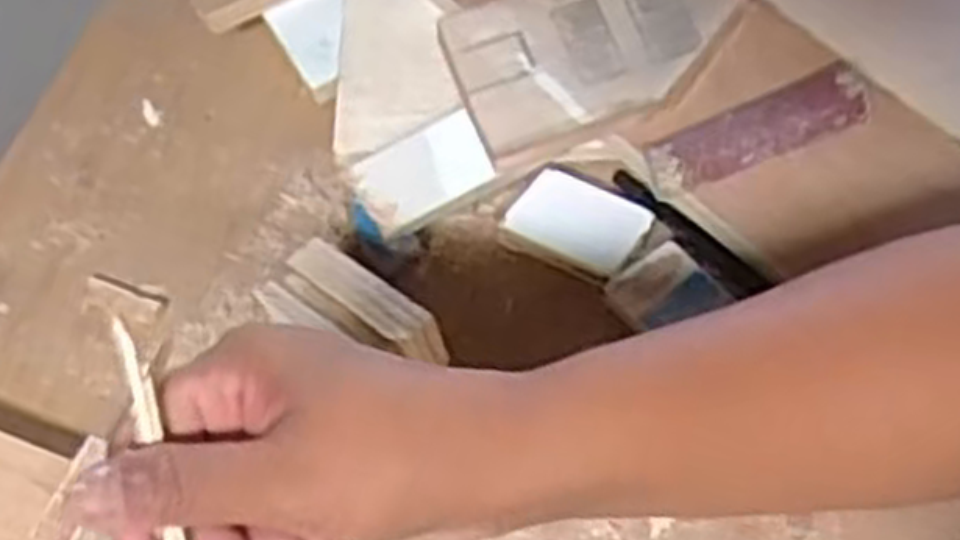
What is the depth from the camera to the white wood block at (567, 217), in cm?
55.7
